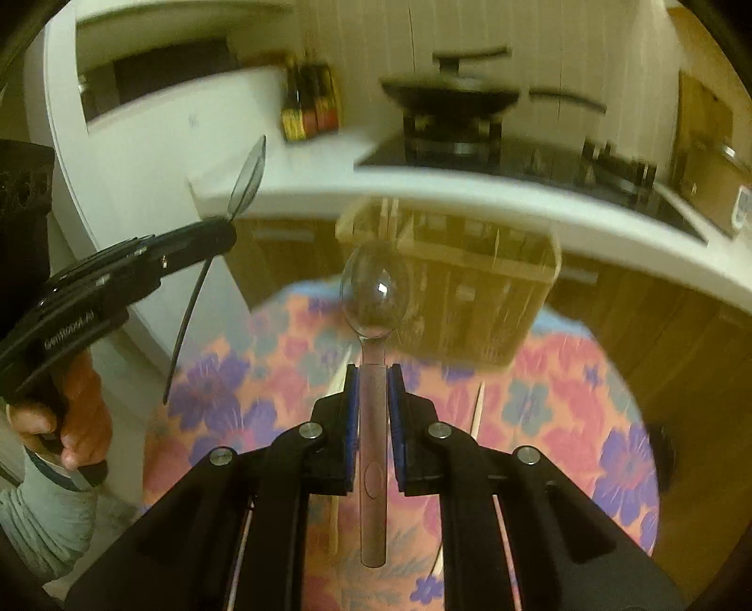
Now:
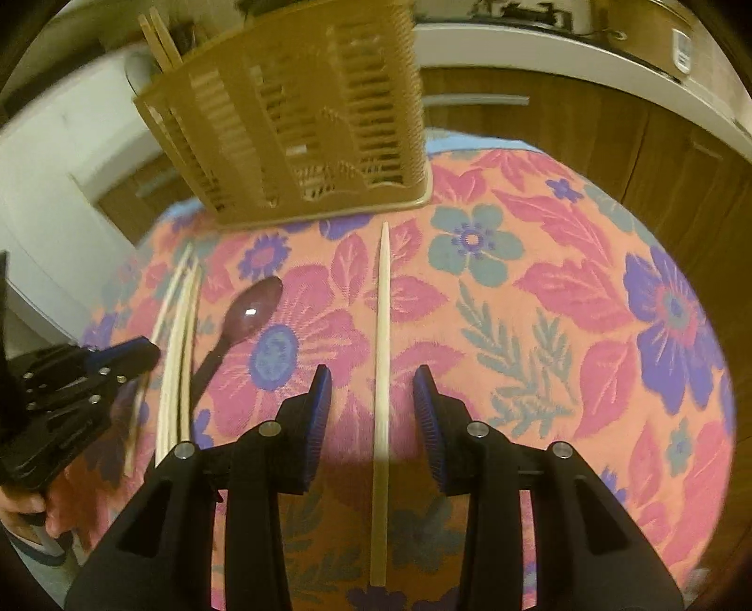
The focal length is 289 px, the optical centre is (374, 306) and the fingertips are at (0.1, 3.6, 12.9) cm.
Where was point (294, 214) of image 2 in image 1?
[426, 354]
